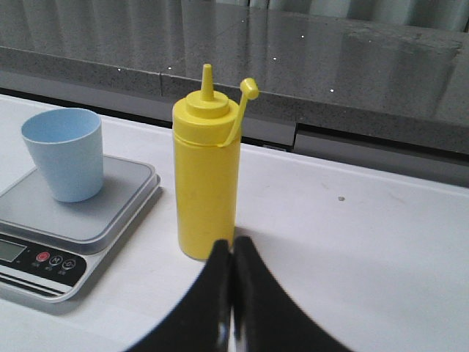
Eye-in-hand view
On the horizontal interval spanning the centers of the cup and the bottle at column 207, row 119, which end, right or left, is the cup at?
left

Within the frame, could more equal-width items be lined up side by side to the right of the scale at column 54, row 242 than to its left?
yes

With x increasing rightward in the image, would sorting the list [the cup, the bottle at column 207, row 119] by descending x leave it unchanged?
no

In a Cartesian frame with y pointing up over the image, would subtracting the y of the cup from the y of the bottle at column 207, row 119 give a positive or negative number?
positive

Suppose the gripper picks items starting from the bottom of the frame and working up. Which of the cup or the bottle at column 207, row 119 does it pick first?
the cup

